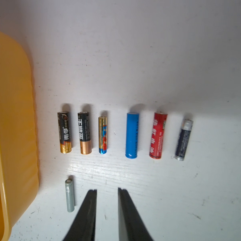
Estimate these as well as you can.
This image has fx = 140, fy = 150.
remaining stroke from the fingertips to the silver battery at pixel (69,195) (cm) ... 5.9
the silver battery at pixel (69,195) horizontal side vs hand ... left
